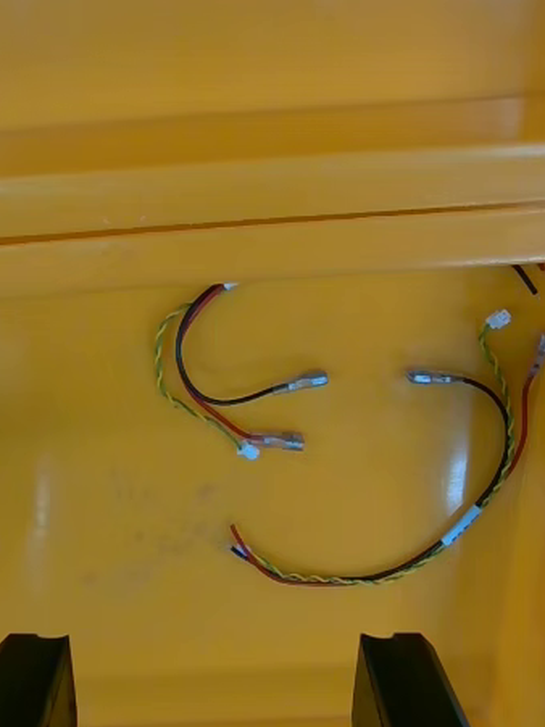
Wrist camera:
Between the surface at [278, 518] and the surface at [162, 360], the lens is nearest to the surface at [162, 360].
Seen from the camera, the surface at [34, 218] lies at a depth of 0.15 meters.
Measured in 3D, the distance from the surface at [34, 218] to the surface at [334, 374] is 0.14 meters.
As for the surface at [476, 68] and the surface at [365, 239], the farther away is the surface at [476, 68].
